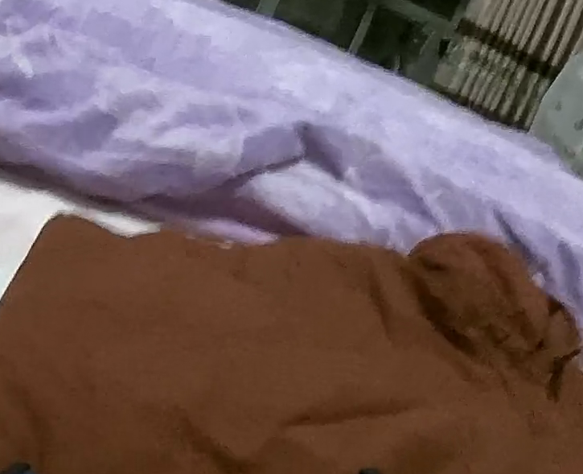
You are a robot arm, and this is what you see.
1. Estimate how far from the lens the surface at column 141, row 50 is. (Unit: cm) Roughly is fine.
Maybe 54 cm.
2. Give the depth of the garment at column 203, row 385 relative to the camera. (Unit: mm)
About 198 mm from the camera.
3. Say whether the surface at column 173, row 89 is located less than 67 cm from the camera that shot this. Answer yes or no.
yes
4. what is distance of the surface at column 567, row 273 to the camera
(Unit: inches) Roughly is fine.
Somewhere near 20 in.
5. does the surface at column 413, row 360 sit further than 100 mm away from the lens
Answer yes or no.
yes
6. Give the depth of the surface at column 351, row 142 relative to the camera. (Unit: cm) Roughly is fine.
I'd estimate 47 cm.
